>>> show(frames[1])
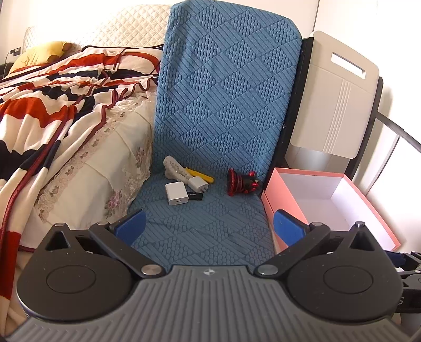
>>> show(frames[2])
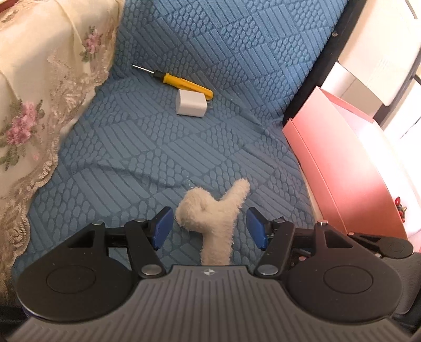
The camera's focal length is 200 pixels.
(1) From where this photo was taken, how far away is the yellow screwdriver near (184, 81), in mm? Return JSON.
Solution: {"answer_mm": 335}
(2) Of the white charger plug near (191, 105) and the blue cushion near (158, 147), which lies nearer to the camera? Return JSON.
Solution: {"answer": "blue cushion"}
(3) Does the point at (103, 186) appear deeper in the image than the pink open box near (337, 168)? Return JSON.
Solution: {"answer": false}
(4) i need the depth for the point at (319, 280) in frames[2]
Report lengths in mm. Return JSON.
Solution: {"answer_mm": 49}
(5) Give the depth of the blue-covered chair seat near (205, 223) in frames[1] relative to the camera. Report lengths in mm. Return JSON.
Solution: {"answer_mm": 479}
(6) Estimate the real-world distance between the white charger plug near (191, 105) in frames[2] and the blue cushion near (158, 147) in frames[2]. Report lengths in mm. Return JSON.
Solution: {"answer_mm": 91}
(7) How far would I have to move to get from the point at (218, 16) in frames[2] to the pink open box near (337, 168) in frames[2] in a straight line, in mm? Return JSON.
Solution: {"answer_mm": 310}
